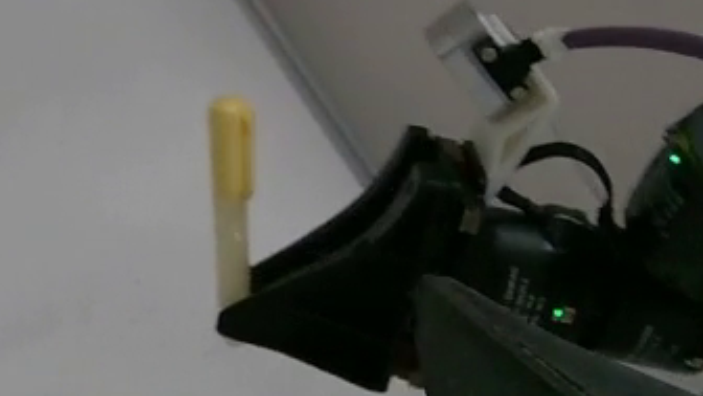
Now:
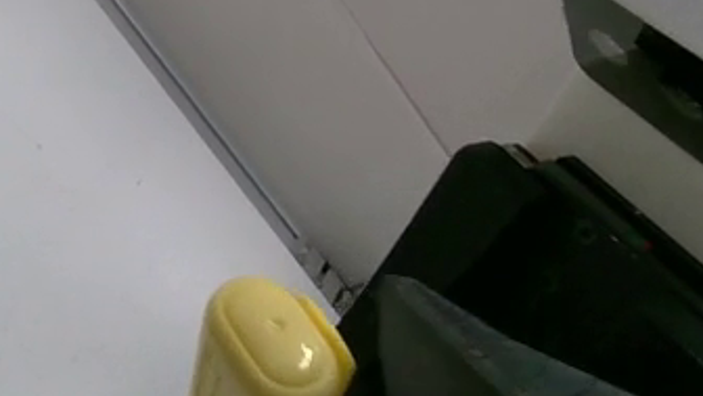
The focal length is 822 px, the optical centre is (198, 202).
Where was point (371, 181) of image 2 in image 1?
hidden
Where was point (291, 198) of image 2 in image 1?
hidden
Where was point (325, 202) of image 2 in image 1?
hidden
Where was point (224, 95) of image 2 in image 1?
[376, 134]
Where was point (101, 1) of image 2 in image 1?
[265, 40]
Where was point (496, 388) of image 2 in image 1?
on the gripper
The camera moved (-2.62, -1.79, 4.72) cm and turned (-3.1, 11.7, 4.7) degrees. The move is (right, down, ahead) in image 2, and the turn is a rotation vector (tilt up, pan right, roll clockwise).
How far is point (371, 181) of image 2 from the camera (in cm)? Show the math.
In image 1: hidden, so can't triangulate
Estimated depth ≈ 81.3 cm
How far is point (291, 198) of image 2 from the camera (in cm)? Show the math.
In image 1: hidden, so can't triangulate
Estimated depth ≈ 85.3 cm
